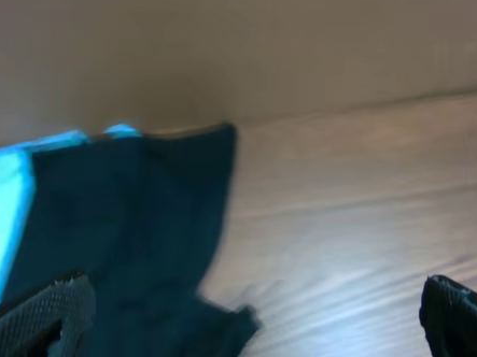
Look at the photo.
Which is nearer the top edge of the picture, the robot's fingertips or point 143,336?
the robot's fingertips
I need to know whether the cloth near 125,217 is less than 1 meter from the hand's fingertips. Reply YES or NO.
YES
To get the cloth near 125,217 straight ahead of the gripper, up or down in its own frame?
down
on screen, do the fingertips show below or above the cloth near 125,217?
below
